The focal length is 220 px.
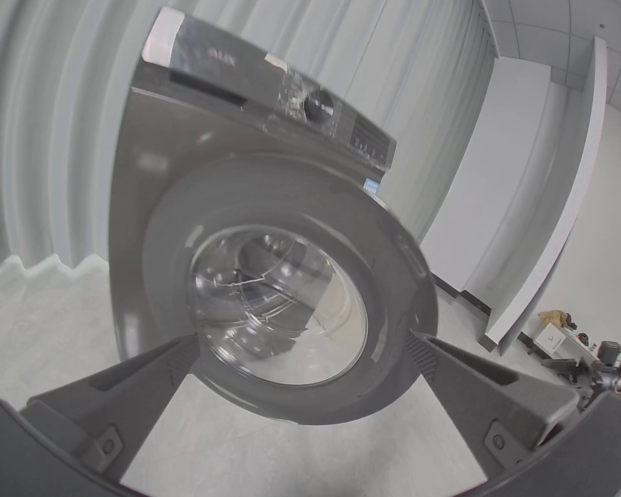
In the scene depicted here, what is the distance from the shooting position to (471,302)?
7.630 feet

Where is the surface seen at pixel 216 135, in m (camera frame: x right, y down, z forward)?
(-0.144, -0.172, 0.295)

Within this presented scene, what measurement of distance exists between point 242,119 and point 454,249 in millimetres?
2692

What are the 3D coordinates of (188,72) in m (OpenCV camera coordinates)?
(-0.160, -0.231, 0.212)

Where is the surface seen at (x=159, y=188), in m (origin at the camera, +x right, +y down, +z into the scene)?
(-0.235, -0.089, 0.291)

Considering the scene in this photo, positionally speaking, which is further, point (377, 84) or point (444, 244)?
point (444, 244)

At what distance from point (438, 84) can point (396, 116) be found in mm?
591

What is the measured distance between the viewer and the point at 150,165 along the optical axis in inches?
10.41

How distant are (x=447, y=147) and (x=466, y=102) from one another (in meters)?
0.54

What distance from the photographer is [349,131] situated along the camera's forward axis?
1.383 feet

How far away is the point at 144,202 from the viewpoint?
0.946ft

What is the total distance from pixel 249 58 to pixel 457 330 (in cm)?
209.5

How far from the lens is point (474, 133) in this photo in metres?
1.98

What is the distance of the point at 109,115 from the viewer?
0.47m

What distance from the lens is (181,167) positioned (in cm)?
29.4

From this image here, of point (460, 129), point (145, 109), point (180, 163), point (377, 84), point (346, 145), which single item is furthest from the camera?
point (460, 129)

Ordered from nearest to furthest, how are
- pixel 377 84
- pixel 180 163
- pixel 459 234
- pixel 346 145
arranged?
pixel 180 163 < pixel 346 145 < pixel 377 84 < pixel 459 234

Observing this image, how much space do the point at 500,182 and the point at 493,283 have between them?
3.724 ft

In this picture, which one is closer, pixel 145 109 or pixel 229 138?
pixel 145 109

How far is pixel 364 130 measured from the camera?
448 millimetres

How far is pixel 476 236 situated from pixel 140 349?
2.87m

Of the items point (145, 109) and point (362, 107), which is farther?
point (362, 107)

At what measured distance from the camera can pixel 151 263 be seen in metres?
0.32
